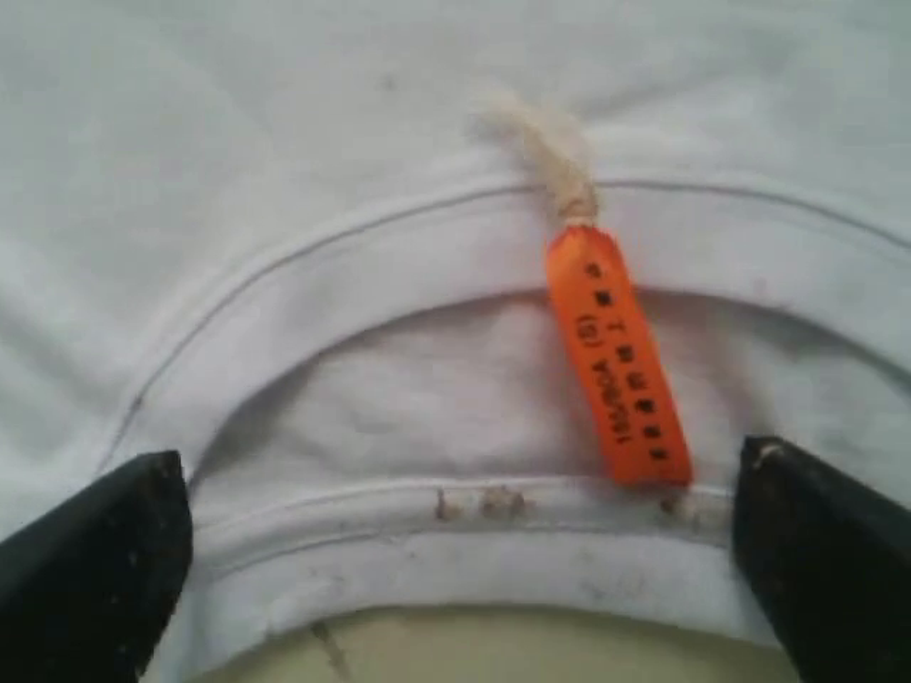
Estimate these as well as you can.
### Which way would a fan aimed from the orange neck tag at [617, 356] at the ribbed collar at [427, 555] push the air, left or right as seen by the camera?
left

### In a mirror-image copy of this picture, where would the ribbed collar at [427, 555] be relative to the orange neck tag at [617, 356]: left or right?
right

### For a loop over y counting up from 0 in top-left-origin pixel coordinates, which is reached first, the orange neck tag at [617, 356] or the ribbed collar at [427, 555]?
the orange neck tag

